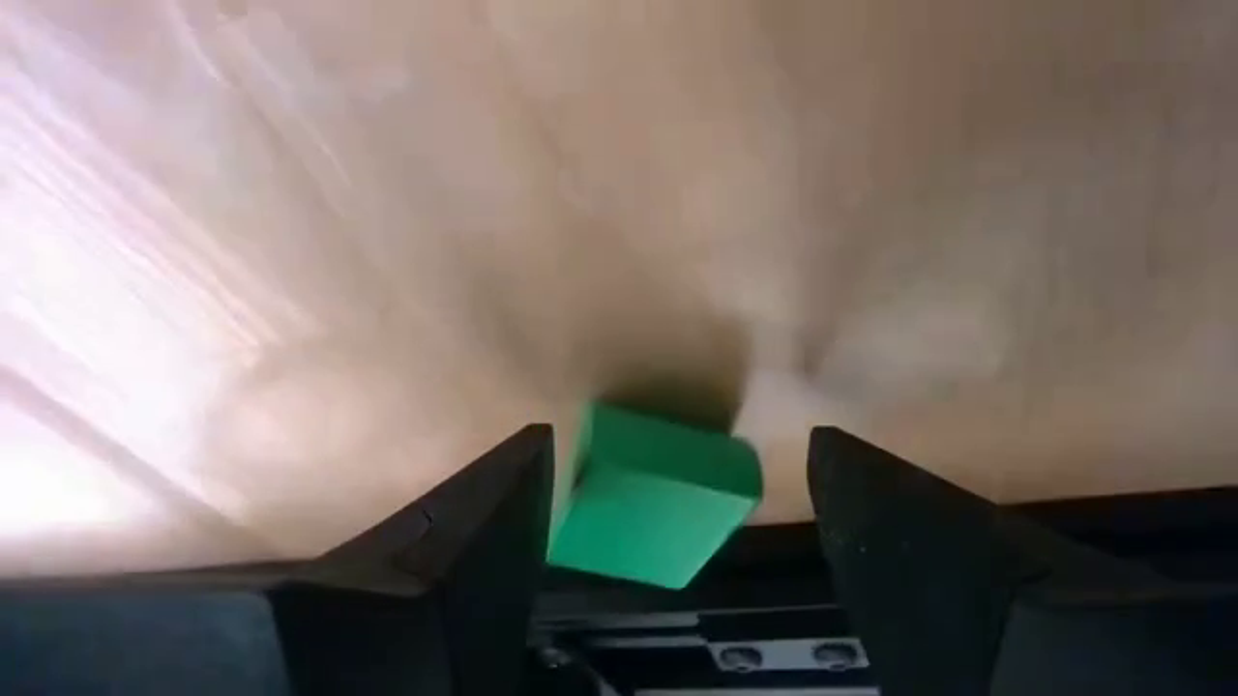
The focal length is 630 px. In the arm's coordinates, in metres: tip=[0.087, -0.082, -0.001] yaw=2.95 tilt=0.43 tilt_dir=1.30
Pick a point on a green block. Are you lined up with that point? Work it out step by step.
Green block: pixel (648, 492)
Going straight down, the gripper lands at: (682, 462)
Error right in the picture ≈ -0.006 m
Error up in the picture ≈ -0.001 m
Picture right, in the arm's axes = (cos(yaw), sin(yaw)) = (cos(2.95), sin(2.95)) = (-0.982, 0.190)
Picture up, in the arm's axes = (-sin(yaw), cos(yaw)) = (-0.190, -0.982)
Move = error right × picture right + error up × picture up = -0.006 × (-0.982, 0.190) + (-0.001) × (-0.190, -0.982) = (0.006, 0.000) m
Goal = tip + move = (0.087, -0.082) + (0.006, 0.000) = (0.093, -0.082) m
Distance to move = √(0.006² + 0.000²) = 0.006 m
Lined up (within 0.02 m)? 0.006 < 0.02, so yes
